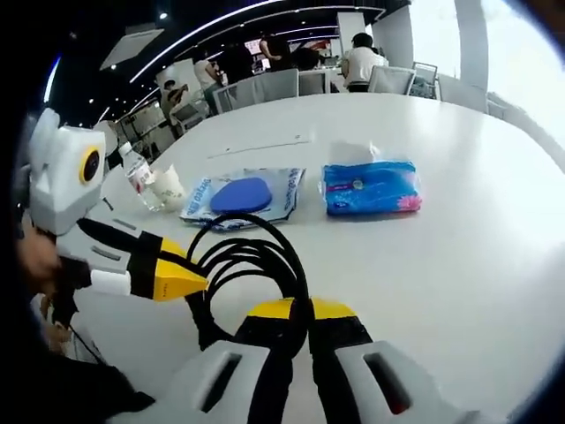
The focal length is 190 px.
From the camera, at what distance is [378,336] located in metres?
0.14

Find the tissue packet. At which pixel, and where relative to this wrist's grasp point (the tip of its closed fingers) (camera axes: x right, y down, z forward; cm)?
[371,187], offset (9.0, -9.4, 11.0)

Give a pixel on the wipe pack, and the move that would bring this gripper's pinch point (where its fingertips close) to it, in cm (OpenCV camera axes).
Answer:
[243, 196], offset (-10.0, -8.8, 17.4)

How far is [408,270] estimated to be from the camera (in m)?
0.18

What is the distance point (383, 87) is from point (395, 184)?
4.300ft

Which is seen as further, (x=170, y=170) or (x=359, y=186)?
(x=170, y=170)

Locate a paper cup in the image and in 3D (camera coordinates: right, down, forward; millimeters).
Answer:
[169, 187], at (-252, -57, 307)

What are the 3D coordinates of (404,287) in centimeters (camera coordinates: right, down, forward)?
(11.7, 7.7, 16.8)

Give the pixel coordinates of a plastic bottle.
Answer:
(137, 174)

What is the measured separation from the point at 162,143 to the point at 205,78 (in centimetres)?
250.0

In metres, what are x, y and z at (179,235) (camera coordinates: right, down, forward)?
(-0.209, 0.034, 0.286)

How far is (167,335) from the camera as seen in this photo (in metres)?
0.16

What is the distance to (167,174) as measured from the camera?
0.964ft

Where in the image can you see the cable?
(252,256)

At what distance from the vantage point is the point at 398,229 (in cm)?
21.9

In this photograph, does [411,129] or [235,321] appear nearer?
[235,321]

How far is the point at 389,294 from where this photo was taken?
16.7 cm

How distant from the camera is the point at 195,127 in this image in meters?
0.93

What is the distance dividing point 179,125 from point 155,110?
6.312ft

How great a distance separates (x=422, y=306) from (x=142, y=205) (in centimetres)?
65.4

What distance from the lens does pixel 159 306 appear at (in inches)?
7.61

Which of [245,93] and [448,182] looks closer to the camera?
[448,182]
